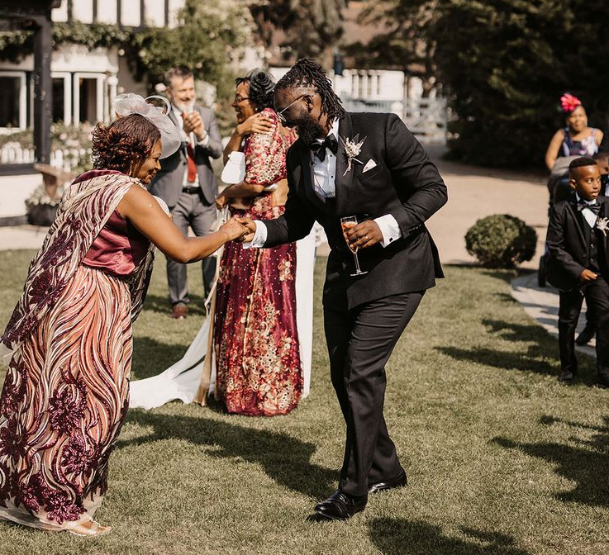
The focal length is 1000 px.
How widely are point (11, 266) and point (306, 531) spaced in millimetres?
8730

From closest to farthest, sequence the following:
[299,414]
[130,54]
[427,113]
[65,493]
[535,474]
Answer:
[65,493] < [535,474] < [299,414] < [130,54] < [427,113]

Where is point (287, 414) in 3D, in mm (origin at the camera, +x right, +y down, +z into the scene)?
(-112, 927, 6789)

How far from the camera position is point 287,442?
6.20 meters

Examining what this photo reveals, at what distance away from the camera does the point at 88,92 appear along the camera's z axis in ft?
79.1

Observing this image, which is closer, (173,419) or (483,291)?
(173,419)

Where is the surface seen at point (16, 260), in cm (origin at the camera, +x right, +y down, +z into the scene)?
(-376, -22, 1306)

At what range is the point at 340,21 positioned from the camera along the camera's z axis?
4571 cm

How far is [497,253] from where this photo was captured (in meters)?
13.4

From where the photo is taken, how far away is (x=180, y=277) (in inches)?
389

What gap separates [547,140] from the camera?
27822 millimetres

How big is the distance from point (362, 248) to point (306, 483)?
4.99 ft

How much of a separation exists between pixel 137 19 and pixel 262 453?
19.0 m

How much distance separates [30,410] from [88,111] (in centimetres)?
2065

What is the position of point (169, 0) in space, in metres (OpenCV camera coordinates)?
(-3.20, -6.59, 23.76)

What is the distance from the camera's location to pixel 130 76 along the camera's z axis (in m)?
24.2

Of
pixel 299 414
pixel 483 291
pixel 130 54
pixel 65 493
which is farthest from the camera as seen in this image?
pixel 130 54

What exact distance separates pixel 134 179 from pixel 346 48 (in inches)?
1789

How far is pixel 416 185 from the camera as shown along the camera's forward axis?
4.72m

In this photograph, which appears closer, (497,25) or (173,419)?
(173,419)

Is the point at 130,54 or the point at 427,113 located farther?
the point at 427,113

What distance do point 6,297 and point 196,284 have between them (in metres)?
2.26

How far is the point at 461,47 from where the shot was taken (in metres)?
28.8
